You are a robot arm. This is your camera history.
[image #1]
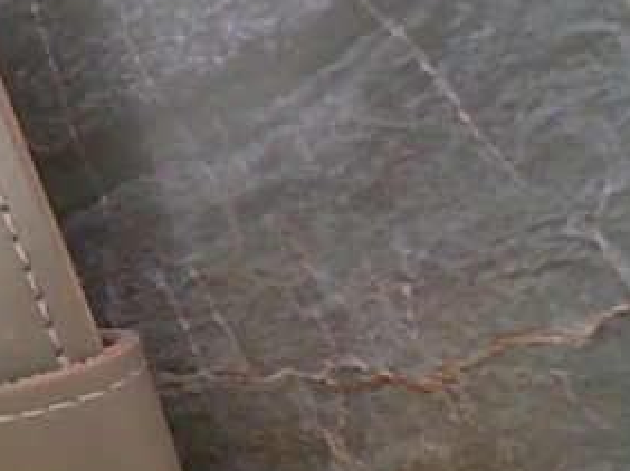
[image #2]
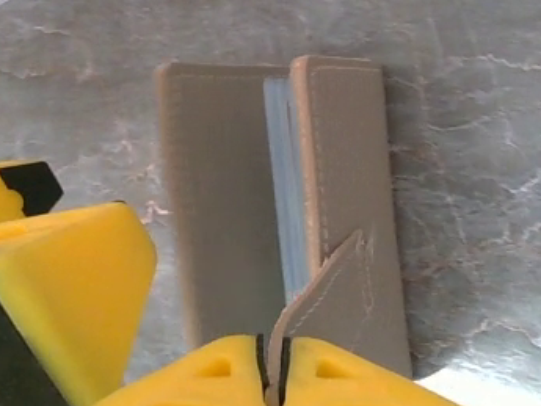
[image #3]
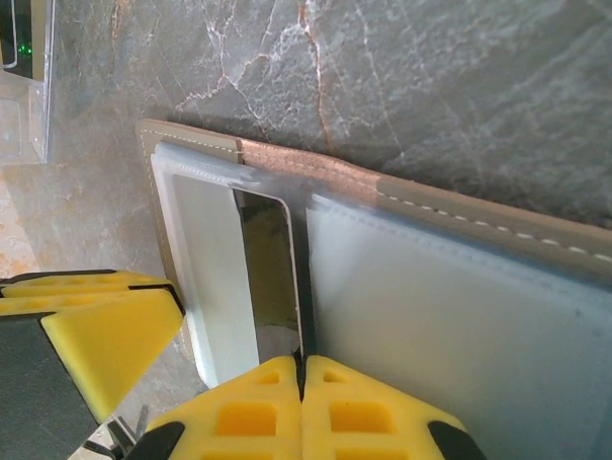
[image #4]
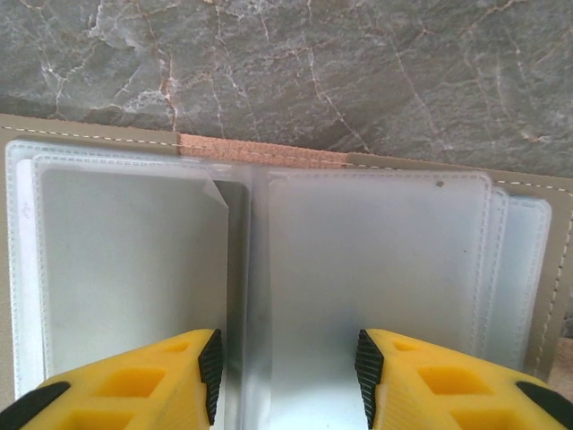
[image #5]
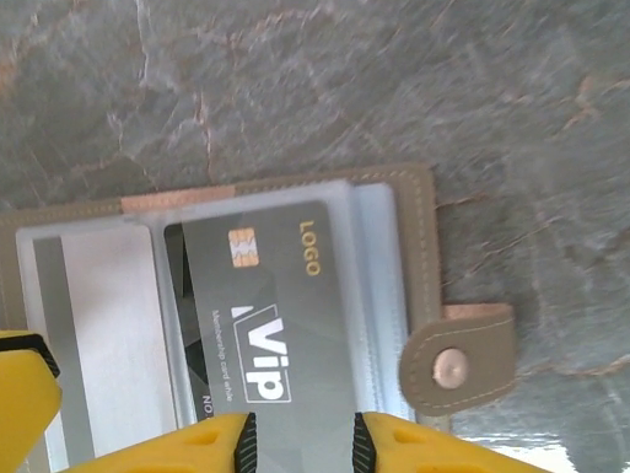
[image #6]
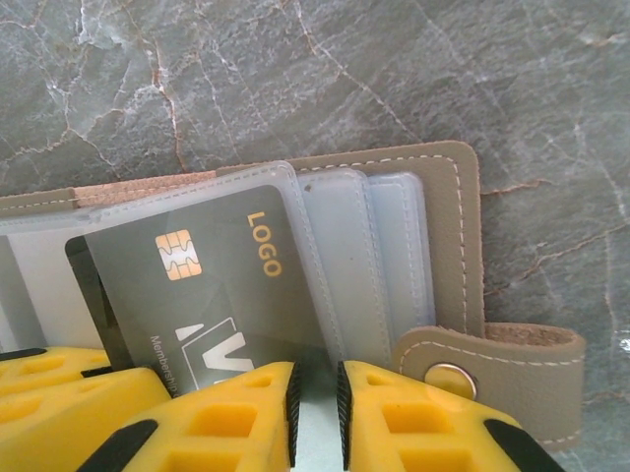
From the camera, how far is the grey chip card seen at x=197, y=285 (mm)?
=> 90
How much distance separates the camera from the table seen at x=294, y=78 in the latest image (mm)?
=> 85
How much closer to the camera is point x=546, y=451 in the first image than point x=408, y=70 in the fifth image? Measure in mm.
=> 46
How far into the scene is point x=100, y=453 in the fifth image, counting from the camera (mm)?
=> 167
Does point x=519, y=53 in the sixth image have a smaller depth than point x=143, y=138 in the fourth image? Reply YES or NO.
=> YES.
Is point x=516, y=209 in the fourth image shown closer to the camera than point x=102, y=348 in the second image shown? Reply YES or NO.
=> YES.
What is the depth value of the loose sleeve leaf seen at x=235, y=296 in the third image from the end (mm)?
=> 91
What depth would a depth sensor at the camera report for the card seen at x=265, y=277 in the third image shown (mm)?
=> 99
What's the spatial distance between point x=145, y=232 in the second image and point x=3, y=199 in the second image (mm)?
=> 99
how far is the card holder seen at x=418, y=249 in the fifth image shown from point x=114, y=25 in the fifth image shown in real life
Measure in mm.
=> 125
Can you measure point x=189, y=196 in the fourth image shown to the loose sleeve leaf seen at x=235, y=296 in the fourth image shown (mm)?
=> 28
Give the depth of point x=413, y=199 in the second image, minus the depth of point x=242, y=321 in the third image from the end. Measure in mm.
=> 99
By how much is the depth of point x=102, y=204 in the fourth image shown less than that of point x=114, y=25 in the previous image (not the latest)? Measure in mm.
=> 70
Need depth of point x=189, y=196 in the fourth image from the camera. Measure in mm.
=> 88
